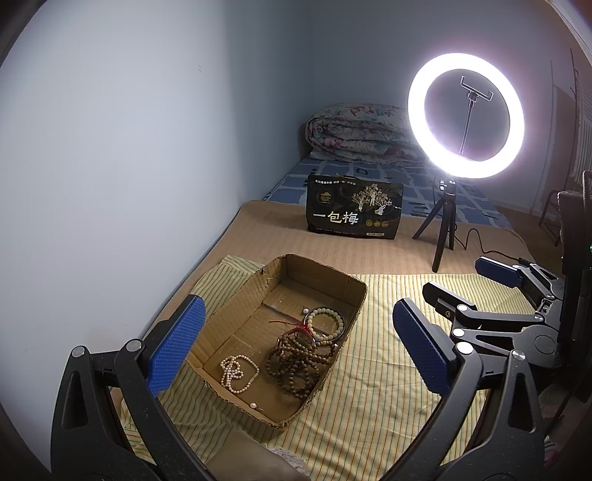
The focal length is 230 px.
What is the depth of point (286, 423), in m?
0.18
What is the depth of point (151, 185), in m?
0.34
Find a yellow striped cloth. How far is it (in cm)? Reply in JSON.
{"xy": [374, 392], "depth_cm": 24.5}
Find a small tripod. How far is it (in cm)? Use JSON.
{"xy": [442, 233], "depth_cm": 43.0}
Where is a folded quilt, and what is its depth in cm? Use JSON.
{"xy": [359, 137], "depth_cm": 108.5}
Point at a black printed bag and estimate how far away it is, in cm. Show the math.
Pixel: (353, 211)
Edges: (305, 201), (401, 211)
Apparent span = sqrt((401 - 305)^2 + (211 - 201)^2) = 97 px
True span: about 23.5 cm
Distance = focal length * true span / apparent span = 230 * 23.5 / 97 = 55.7 cm
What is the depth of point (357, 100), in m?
1.23
